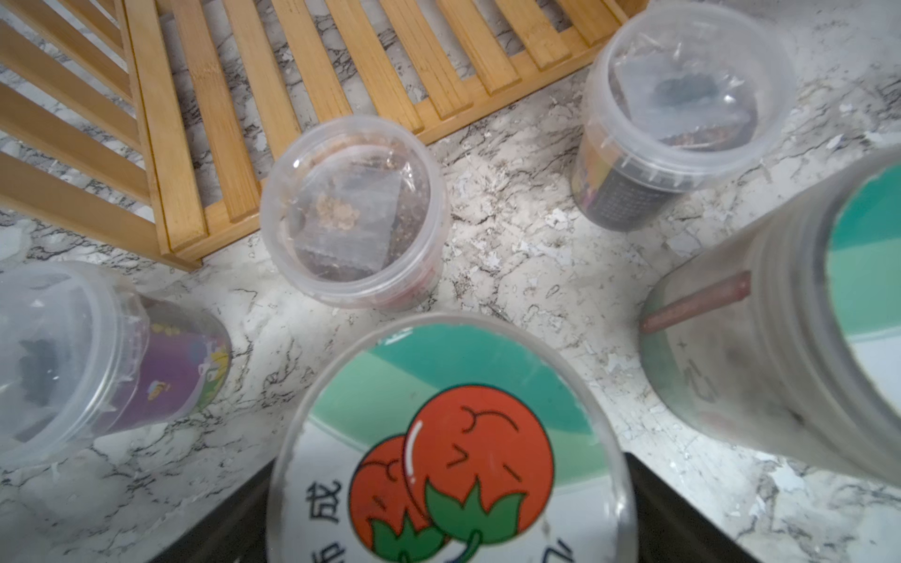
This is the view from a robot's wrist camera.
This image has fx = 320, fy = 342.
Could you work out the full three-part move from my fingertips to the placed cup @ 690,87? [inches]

right: 3.6, then up: 3.8, then forward: 3.1

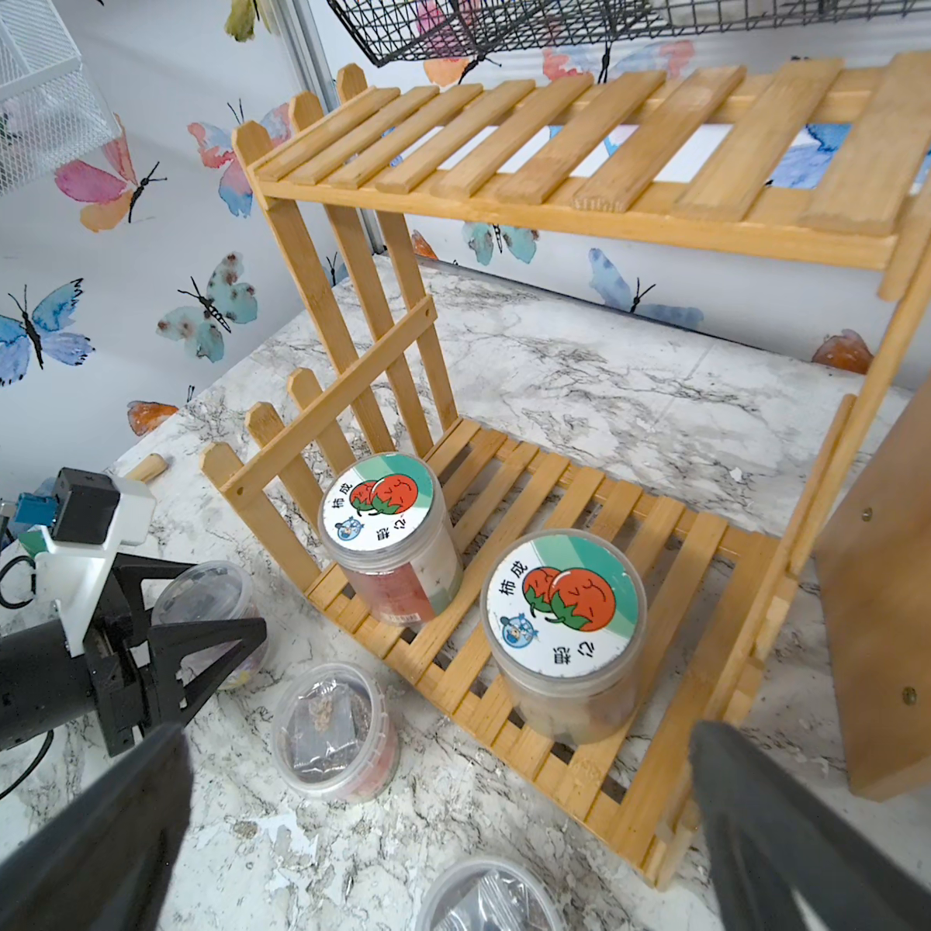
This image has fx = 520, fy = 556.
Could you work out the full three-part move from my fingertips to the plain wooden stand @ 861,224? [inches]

right: 4.1, then up: 3.1, then forward: 3.0

